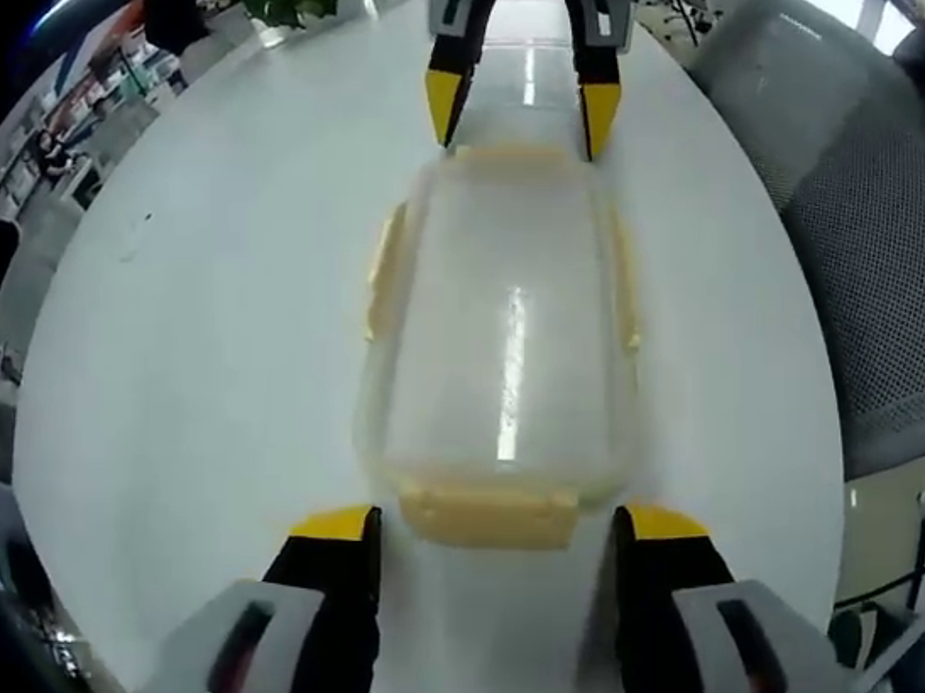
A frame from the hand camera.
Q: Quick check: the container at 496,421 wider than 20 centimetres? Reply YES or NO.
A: NO
